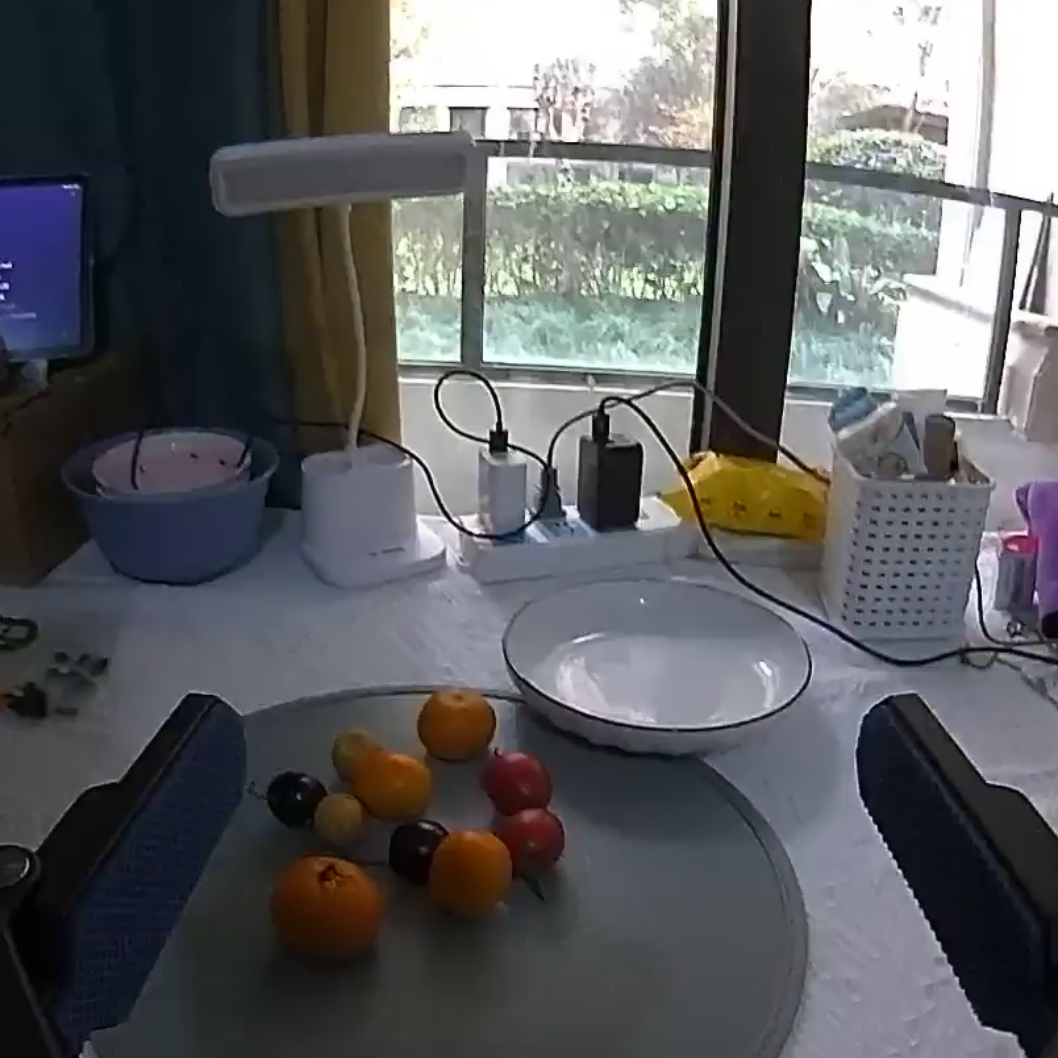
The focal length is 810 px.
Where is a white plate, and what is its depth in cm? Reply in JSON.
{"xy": [628, 665], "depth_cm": 47.2}
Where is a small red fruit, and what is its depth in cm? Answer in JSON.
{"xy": [511, 777], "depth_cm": 34.9}
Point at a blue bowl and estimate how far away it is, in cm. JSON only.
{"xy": [198, 533], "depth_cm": 51.4}
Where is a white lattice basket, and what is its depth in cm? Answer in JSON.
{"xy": [899, 540], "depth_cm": 48.8}
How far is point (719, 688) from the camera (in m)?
0.447
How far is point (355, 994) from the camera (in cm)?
25.1
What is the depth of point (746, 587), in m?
0.586
